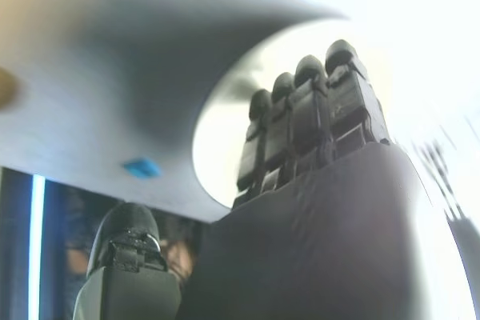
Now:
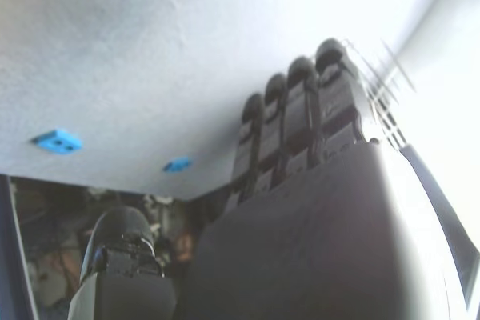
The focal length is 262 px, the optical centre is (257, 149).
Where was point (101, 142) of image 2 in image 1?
[175, 171]
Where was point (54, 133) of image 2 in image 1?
[142, 161]
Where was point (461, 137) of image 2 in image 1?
out of view
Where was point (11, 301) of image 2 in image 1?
[53, 304]
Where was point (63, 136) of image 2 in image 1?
[149, 164]
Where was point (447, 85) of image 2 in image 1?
out of view
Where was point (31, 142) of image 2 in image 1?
[120, 166]
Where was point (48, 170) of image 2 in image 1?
[121, 189]
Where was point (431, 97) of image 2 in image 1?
out of view
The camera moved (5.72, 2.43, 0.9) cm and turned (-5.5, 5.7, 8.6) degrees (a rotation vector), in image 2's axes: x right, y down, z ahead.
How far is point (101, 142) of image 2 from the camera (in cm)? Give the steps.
Same point in image 1: (175, 171)
Lens distortion: small
Without the rotation = (175, 171) rotated by (5.5, -5.7, -8.6) degrees = (149, 161)
Shift in x = 149 − 101 = 48 px
Pixels from centre = 149 − 257 = -108 px
Depth = (focal length × move right − pixels from centre × move ahead) ÷ shift = (262 × 5.72 − (-108) × 0.9) ÷ 48 = (1498.64 − (-97.2)) ÷ 48 = 1595.84 ÷ 48 = 33.2 cm
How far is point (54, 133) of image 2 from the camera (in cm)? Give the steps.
Same point in image 1: (142, 161)
Lens distortion: small
Without the rotation = (142, 161) rotated by (5.5, -5.7, -8.6) degrees = (111, 156)
Shift in x = 111 − 54 = 57 px
Pixels from centre = 111 − 257 = -146 px
Depth = (focal length × move right − pixels from centre × move ahead) ÷ shift = (262 × 5.72 − (-146) × 0.9) ÷ 57 = (1498.64 − (-131.4)) ÷ 57 = 1630.04 ÷ 57 = 28.6 cm
